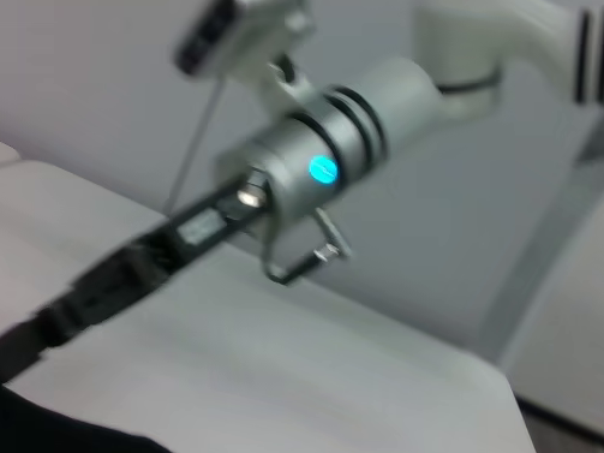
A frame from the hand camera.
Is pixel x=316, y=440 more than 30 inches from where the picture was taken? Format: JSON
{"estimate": false}
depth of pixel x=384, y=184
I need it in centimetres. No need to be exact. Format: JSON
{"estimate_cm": 83}
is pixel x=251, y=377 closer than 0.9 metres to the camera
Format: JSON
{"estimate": true}
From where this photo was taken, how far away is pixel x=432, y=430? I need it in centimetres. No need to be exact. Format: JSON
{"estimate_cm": 61}
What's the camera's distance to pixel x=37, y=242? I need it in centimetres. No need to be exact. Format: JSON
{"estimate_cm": 63}
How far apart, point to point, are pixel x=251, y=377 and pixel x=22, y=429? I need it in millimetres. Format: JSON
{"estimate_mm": 219}
